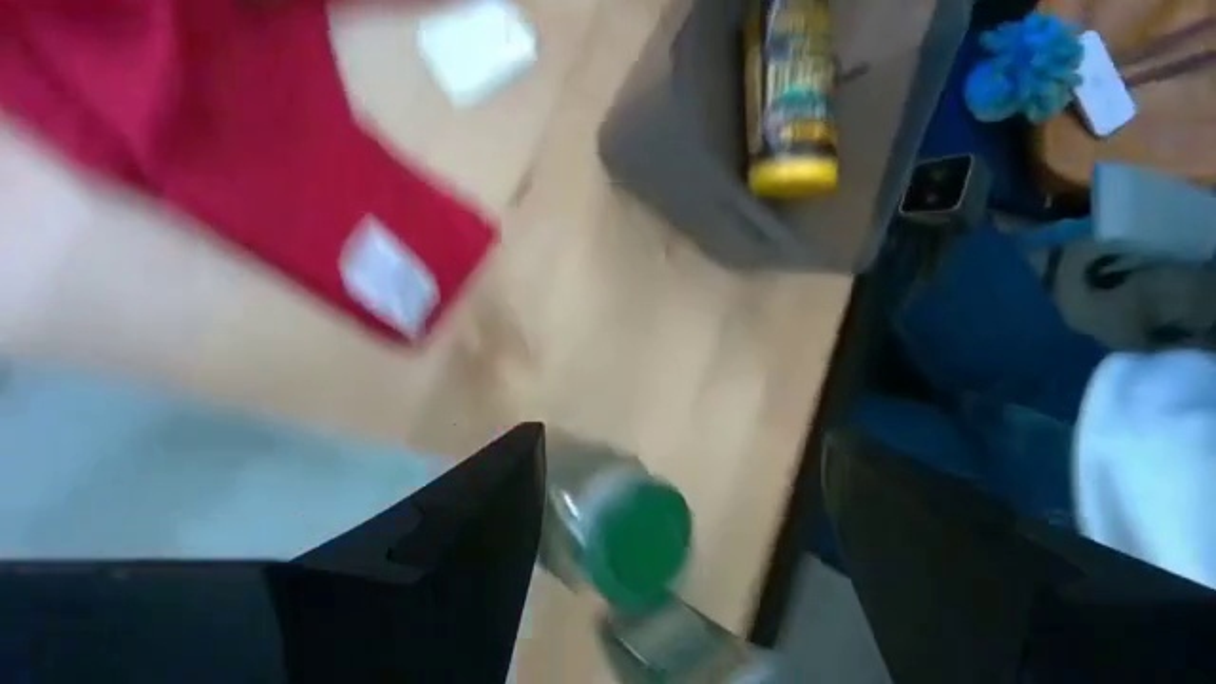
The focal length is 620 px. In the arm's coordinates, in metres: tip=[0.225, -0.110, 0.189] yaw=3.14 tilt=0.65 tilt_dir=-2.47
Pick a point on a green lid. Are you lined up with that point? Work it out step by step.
Green lid: at (633, 538)
Going straight down, the gripper lands at: (415, 405)
Error right in the image ~ 0.050 m
Error up in the image ~ -0.043 m
Image right, in the arm's axes = (cos(yaw), sin(yaw)) = (cos(3.14), sin(3.14)) = (-1.000, 0.002)
Image up, in the arm's axes = (-sin(yaw), cos(yaw)) = (-0.002, -1.000)
Move = error right * image right + error up * image up = 0.050 * (-1.000, 0.002) + (-0.043) * (-0.002, -1.000) = (-0.050, 0.043) m
Goal = tip + move = (0.225, -0.110) + (-0.050, 0.043) = (0.175, -0.067) m
Distance to move = sqrt((-0.050)**2 + 0.043**2) = 0.066 m
Lined up (within 0.02 m)? 0.066 >= 0.02, so no
